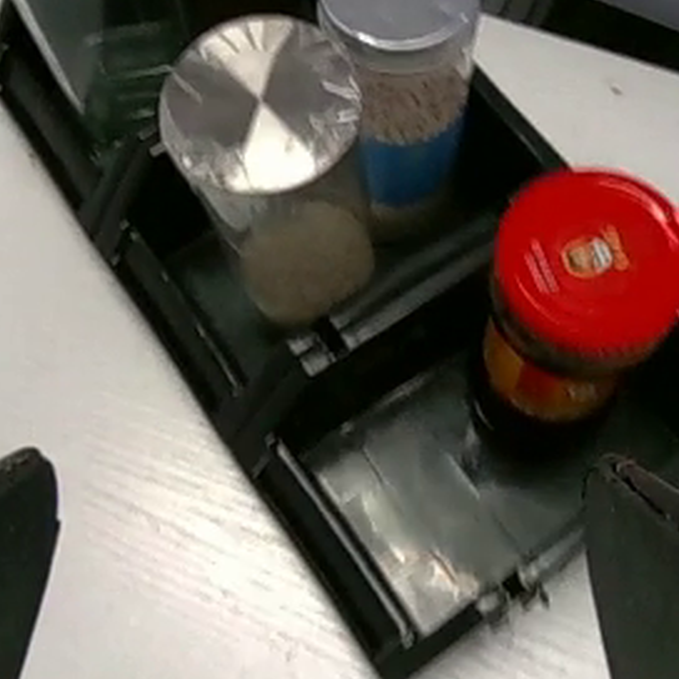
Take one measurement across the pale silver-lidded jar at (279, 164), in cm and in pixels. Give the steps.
Physical size ≈ 5.9 cm
Edges: (206, 207), (357, 119)
Size in the image = √((357 − 206)² + (207 − 119)²) = 175 px
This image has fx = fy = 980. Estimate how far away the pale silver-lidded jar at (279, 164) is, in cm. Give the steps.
Distance = focal length × physical size / size in the image = 980 × 5.9 / 175 = 33.0 cm
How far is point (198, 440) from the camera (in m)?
0.449
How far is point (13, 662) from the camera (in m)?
0.133
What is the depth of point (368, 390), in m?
0.427
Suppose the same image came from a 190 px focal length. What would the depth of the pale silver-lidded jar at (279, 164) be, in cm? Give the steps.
Distance = focal length × physical size / size in the image = 190 × 5.9 / 175 = 6.4 cm
